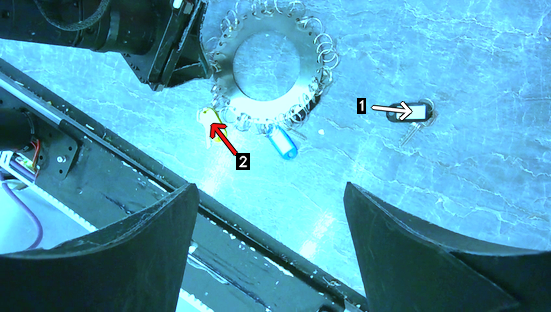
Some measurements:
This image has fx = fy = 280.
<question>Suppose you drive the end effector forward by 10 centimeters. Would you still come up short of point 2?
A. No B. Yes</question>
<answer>B</answer>
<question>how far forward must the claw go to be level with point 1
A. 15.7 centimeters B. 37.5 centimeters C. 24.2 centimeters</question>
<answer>A</answer>
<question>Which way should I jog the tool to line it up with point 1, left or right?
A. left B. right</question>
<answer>B</answer>
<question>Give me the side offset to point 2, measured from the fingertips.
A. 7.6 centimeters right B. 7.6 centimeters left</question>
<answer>B</answer>
